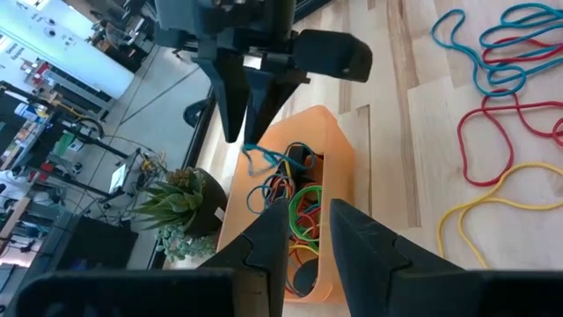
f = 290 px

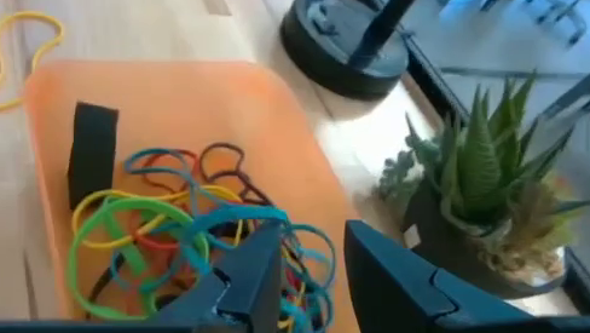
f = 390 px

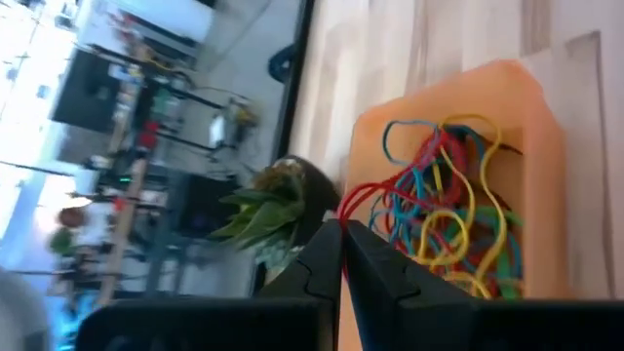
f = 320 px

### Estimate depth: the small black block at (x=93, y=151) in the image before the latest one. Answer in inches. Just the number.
7.1

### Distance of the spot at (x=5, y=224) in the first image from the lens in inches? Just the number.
86.3

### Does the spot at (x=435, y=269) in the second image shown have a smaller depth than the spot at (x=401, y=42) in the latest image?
Yes.

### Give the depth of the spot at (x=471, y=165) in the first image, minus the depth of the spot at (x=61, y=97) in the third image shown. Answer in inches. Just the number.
-92.9

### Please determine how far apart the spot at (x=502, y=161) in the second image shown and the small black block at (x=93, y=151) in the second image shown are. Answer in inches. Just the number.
8.0

